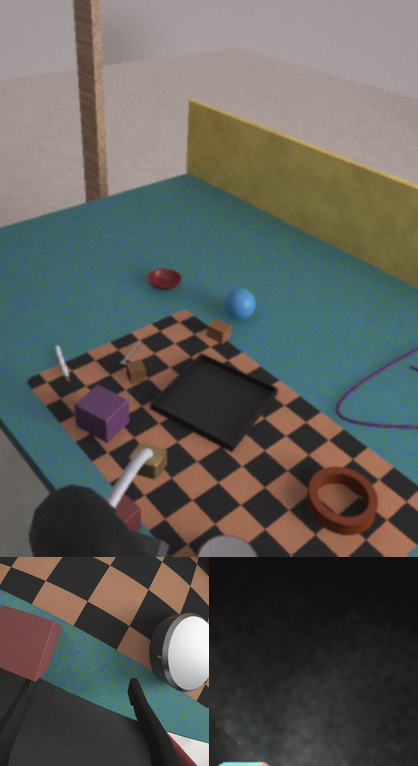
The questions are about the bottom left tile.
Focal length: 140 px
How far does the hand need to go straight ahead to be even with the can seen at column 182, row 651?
1.0 centimeters forward.

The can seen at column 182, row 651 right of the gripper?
yes

